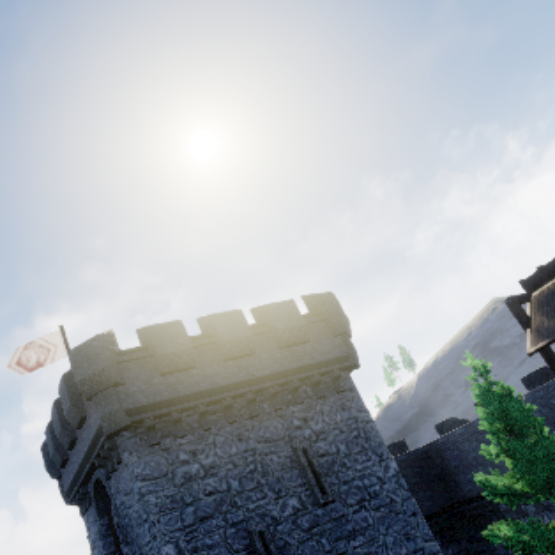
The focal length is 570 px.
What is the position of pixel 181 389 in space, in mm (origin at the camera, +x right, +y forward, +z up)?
(-3450, 19272, -3988)

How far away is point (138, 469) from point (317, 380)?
7.81 metres

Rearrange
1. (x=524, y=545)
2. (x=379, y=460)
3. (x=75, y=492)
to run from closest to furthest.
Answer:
1. (x=524, y=545)
2. (x=379, y=460)
3. (x=75, y=492)

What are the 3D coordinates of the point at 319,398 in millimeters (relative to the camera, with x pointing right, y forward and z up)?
(1432, 22118, -4763)

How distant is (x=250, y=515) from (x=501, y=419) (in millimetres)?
8561

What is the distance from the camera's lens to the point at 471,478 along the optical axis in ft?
79.6

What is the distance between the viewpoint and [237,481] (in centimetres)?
1882

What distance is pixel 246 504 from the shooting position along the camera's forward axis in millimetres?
18511

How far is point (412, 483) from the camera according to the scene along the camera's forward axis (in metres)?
24.8

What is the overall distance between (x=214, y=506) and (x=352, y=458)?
230 inches

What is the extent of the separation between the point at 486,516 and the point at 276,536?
10.5 metres

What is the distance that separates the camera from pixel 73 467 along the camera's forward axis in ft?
74.4

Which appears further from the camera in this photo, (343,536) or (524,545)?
(343,536)

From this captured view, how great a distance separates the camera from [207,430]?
19.3m

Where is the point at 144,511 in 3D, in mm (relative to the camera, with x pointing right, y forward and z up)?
(-4281, 17180, -7473)

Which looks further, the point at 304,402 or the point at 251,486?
the point at 304,402

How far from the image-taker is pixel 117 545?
21.5m

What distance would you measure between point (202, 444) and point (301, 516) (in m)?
4.09

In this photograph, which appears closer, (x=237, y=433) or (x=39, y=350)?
(x=237, y=433)

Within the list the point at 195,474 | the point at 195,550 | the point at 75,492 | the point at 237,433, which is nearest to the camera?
the point at 195,550

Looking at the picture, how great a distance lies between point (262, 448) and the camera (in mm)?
19937

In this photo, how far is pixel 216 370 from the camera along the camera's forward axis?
2034cm

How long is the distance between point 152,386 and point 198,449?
2659 millimetres
